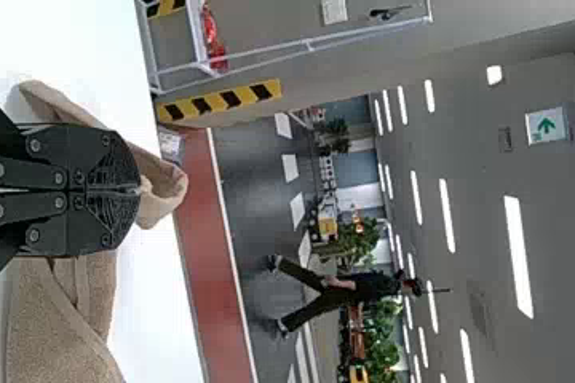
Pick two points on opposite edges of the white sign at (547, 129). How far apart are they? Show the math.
True span ≈ 21.7 cm
Edges: (545, 111), (549, 141)
Span in pixels = √((549 − 545)² + (141 − 111)²) = 30 px
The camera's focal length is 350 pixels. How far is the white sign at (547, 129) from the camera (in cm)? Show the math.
Distance from the camera = focal length × true span / span in pixels = 350 × 21.7 / 30 = 253.2 cm
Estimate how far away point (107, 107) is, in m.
0.43
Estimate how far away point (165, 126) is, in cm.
237.2
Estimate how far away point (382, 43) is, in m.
1.80
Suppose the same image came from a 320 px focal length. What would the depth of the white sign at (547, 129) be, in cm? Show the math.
Distance from the camera = focal length × true span / span in pixels = 320 × 21.7 / 30 = 231.5 cm
